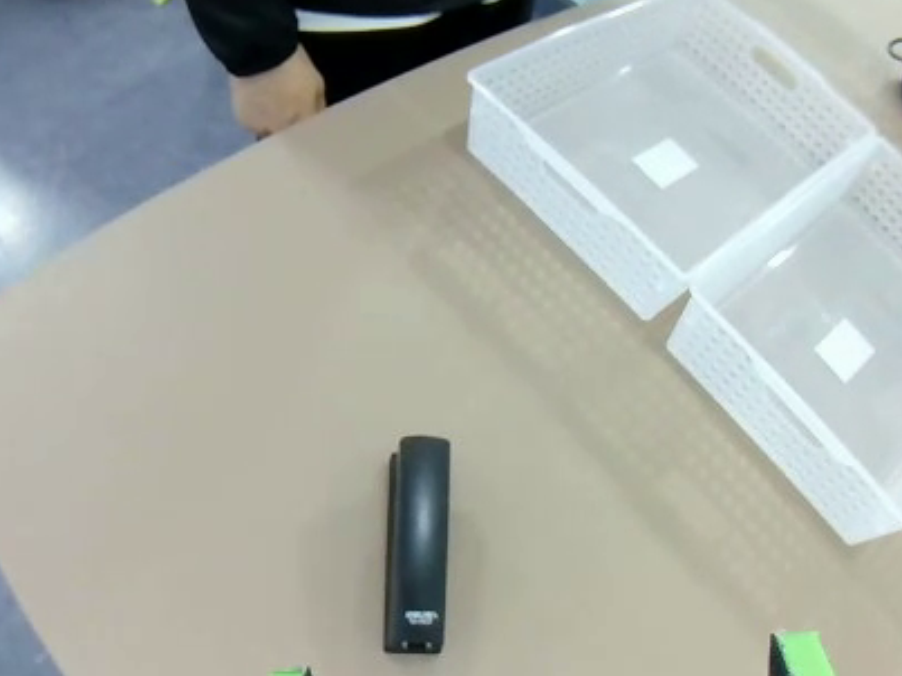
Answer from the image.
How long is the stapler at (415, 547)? 11.5 cm
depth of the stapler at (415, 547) 42.1 cm
